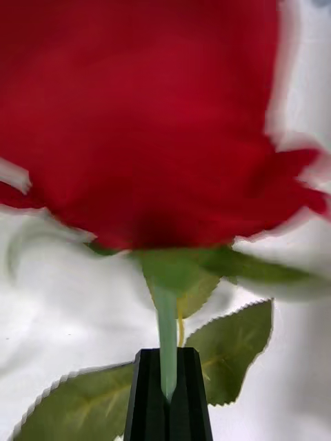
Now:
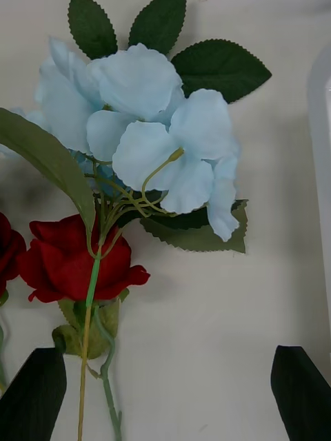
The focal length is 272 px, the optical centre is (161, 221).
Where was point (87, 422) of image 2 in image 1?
out of view
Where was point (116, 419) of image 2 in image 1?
out of view
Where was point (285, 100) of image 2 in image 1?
out of view
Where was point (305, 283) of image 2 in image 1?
out of view
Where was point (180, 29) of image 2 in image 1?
out of view
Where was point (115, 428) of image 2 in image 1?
out of view
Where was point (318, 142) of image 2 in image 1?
out of view
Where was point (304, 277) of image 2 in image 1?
out of view
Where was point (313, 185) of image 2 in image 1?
out of view
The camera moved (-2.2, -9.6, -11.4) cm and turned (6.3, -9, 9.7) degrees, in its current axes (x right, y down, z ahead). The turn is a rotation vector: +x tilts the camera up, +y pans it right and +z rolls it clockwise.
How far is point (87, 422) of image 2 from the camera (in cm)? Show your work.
Same point in image 1: out of view, so can't triangulate
Estimated depth ≈ 26.0 cm
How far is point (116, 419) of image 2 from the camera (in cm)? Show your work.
Same point in image 1: out of view, so can't triangulate
Estimated depth ≈ 25.5 cm
